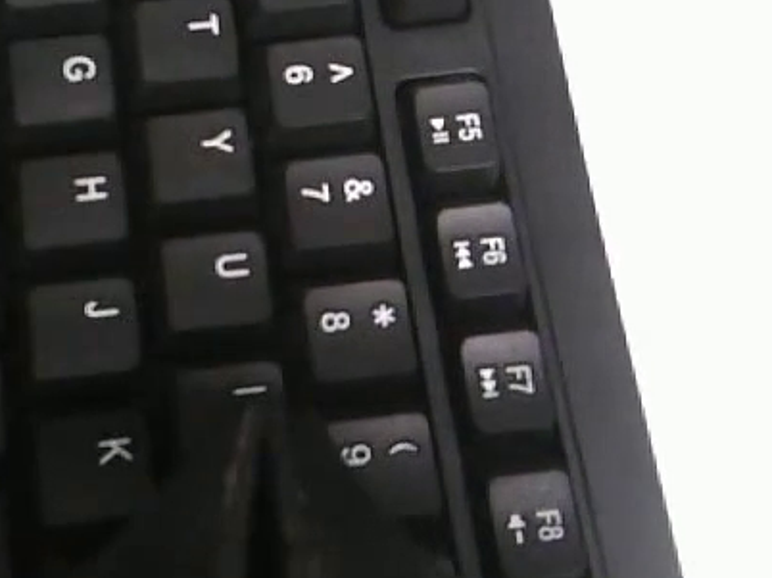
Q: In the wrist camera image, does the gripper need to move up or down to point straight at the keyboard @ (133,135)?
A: up
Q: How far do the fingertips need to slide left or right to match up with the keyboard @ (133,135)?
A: 1.8 cm left
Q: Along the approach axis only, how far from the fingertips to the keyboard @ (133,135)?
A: 3.6 cm
